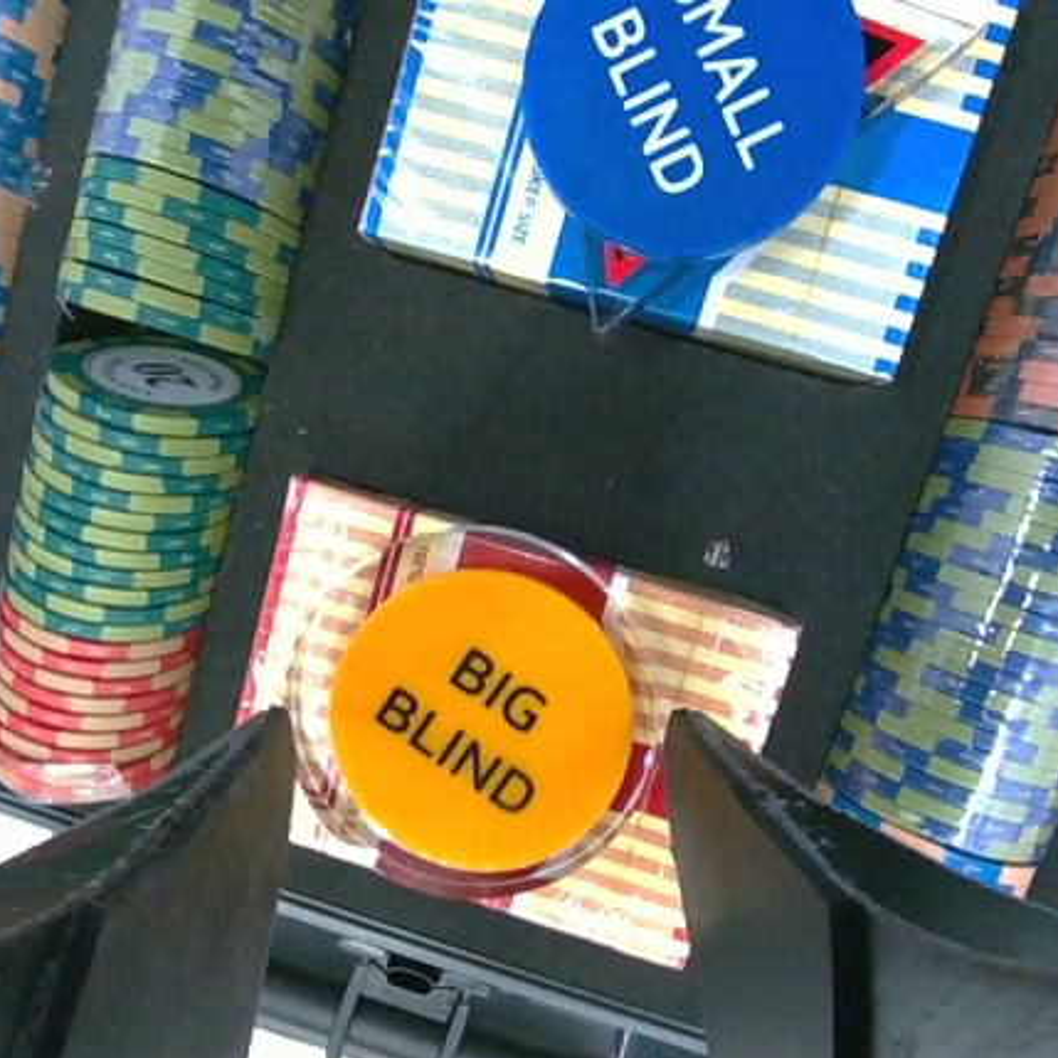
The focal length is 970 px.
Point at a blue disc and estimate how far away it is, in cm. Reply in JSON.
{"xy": [689, 124], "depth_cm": 13.8}
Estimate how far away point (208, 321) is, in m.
0.16
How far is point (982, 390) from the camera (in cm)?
15.4
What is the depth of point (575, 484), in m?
0.17
